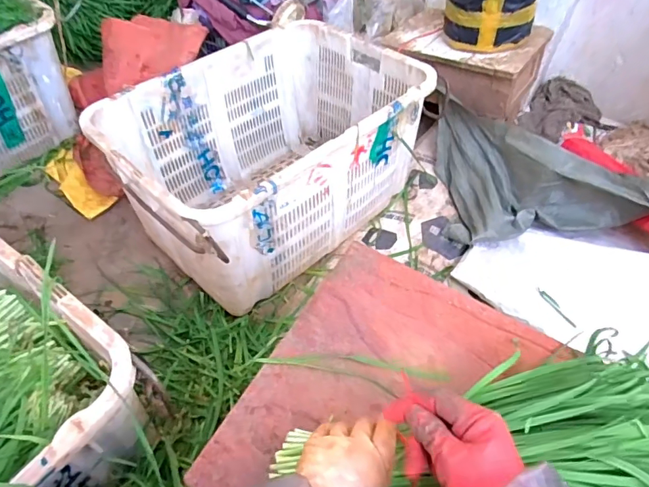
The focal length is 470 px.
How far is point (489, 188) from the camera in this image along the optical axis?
1227 mm

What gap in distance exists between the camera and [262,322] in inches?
40.50

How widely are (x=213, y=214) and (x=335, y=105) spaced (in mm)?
771

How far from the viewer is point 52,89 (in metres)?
1.297

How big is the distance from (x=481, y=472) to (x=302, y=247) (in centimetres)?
75.7

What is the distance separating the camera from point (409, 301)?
2.127 feet

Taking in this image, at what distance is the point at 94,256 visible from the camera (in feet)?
3.715

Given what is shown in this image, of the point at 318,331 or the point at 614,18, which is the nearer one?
the point at 318,331

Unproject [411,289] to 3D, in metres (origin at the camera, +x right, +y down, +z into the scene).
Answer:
(0.121, 0.064, 0.657)

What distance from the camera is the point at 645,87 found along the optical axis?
1.532 meters

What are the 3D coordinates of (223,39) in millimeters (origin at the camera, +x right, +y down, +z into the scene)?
(-346, -695, 1610)

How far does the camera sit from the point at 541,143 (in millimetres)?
1198

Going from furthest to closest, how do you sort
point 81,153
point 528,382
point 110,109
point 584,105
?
1. point 584,105
2. point 81,153
3. point 110,109
4. point 528,382

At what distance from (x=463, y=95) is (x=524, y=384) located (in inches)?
41.25

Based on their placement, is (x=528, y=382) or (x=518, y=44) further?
(x=518, y=44)

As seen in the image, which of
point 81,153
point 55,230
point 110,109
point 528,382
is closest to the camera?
point 528,382

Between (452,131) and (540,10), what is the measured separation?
1.500ft

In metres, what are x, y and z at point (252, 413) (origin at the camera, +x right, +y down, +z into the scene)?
(-0.082, 0.193, 0.535)

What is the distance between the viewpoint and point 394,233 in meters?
1.193

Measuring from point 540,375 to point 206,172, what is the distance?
39.29 inches

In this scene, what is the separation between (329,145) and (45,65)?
86.7cm

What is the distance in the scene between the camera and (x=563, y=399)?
46.8 cm

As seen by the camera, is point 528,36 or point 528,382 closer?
point 528,382
